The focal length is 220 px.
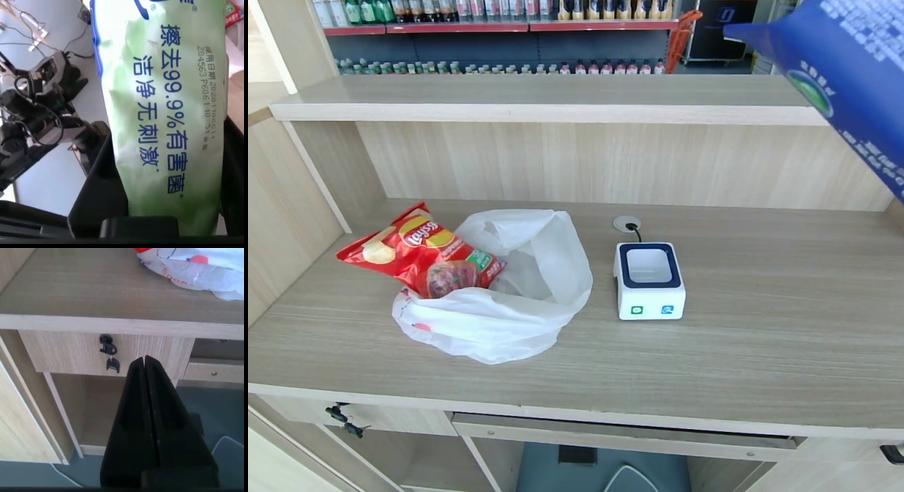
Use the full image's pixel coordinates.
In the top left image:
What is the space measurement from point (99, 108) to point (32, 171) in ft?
2.597

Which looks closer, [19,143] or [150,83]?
[150,83]

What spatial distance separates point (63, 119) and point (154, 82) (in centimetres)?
58.8

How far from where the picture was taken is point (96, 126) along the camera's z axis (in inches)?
30.69

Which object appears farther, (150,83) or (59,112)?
(59,112)

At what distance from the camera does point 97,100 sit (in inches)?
73.73

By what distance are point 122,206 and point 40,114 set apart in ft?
1.888

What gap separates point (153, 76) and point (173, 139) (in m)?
0.021

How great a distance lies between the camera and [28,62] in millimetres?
2666

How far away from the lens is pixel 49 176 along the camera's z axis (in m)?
1.850

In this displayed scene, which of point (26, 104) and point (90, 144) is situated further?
point (90, 144)

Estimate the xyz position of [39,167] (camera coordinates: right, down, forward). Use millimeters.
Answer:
(-687, 378, 1962)

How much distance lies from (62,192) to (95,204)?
175.4cm

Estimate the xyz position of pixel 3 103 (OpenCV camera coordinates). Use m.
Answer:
(-0.277, -0.044, 0.564)

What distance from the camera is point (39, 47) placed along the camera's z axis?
2.748 metres

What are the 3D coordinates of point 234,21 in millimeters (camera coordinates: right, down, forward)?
(286, -257, 529)

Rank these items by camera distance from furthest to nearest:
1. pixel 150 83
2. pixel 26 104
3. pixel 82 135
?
pixel 82 135 > pixel 26 104 > pixel 150 83

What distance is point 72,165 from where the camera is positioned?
1.738 m

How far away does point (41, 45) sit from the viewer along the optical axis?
2.762 metres

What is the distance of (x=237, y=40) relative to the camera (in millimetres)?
535

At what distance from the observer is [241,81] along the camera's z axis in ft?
1.606

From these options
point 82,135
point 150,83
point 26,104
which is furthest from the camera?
point 82,135

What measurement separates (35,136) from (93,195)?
0.576 m
